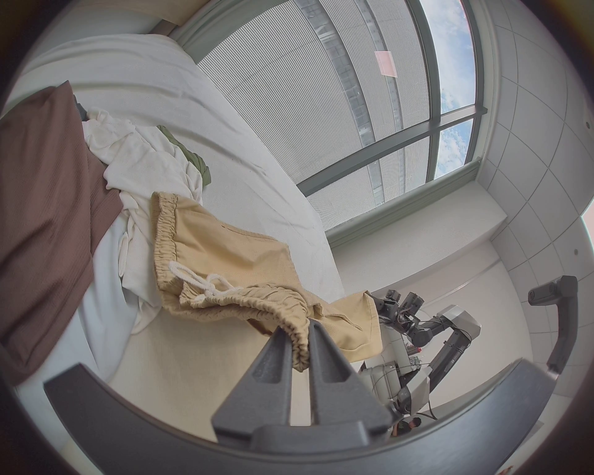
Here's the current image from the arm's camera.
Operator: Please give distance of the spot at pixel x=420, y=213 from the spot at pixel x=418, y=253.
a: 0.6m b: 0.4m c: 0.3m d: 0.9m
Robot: a
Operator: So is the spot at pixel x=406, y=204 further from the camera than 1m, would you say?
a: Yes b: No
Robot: a
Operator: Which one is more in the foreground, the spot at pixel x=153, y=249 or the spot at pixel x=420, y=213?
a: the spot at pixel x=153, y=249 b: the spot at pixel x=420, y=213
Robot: a
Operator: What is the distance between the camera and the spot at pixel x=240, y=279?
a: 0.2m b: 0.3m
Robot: b
